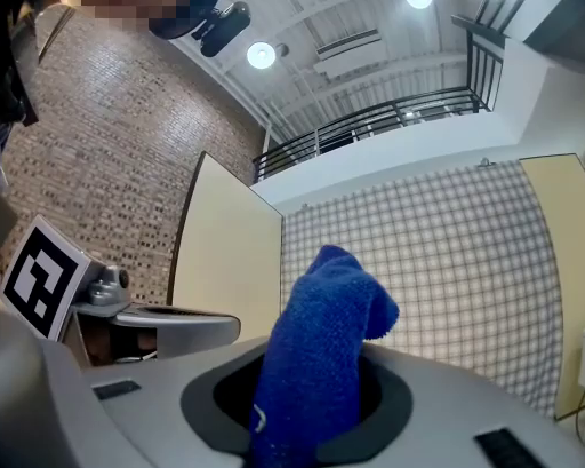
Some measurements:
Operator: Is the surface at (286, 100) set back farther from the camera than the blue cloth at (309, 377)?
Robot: yes
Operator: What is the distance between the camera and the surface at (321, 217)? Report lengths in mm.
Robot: approximately 1240 millimeters
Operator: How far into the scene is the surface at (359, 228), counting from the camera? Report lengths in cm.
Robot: approximately 106.0 centimeters
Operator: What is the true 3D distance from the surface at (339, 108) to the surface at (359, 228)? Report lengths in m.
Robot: approximately 3.422 meters
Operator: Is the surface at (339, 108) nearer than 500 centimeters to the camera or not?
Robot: yes
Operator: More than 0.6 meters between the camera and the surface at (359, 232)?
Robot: yes
